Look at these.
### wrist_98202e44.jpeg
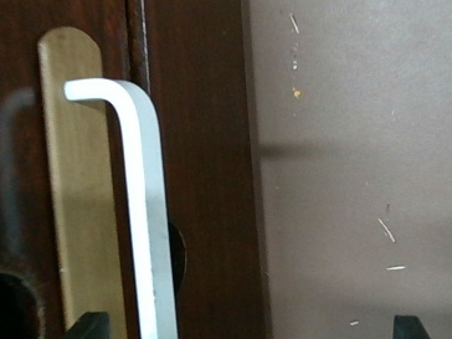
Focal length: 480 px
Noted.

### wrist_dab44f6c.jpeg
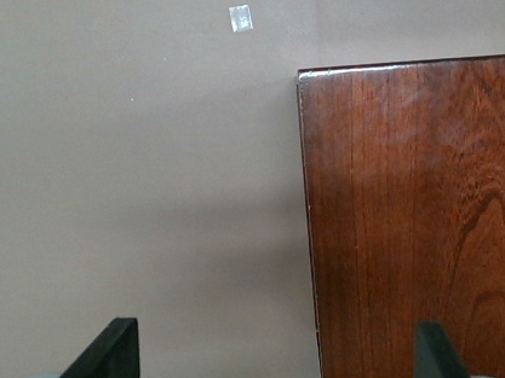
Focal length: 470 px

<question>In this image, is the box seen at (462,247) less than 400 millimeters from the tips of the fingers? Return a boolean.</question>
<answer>True</answer>
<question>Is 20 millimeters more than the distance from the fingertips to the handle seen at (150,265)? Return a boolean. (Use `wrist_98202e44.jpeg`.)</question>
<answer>False</answer>
